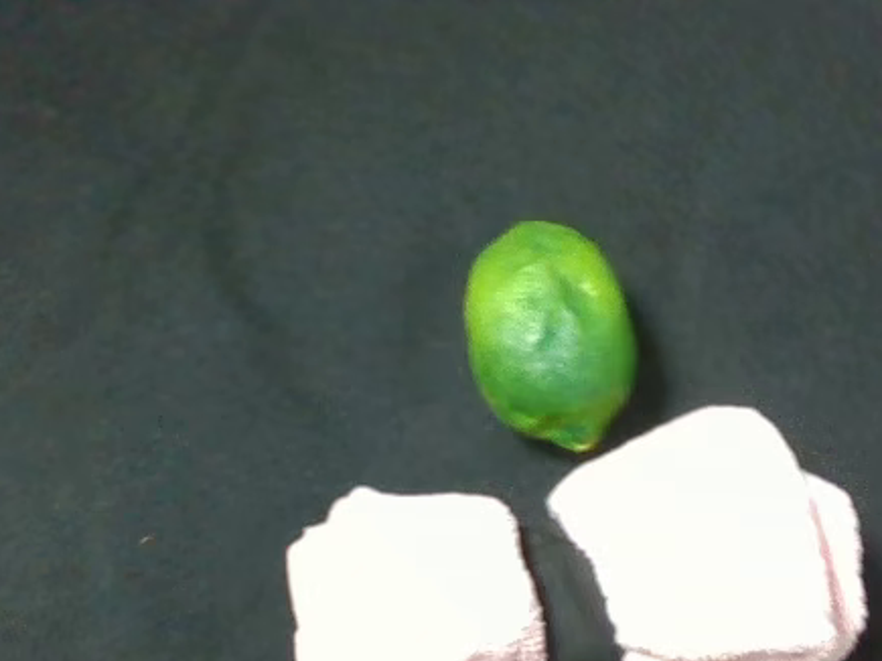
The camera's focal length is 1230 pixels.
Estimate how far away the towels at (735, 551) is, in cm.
40.8
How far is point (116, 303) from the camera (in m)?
0.49
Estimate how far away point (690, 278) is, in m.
0.50
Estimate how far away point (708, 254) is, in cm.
50.3
